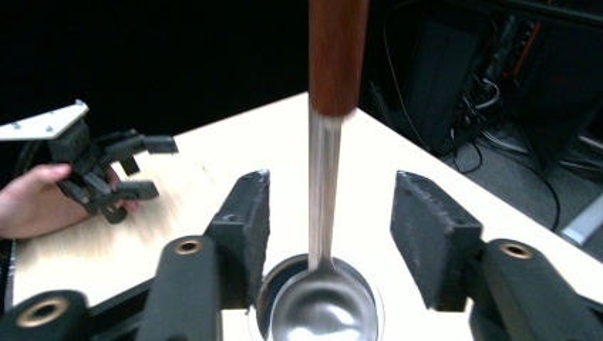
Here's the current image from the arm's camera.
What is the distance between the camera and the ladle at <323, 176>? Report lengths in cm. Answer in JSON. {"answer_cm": 20.8}
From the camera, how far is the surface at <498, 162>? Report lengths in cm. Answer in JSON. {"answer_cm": 158.6}
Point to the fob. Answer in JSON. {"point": null}
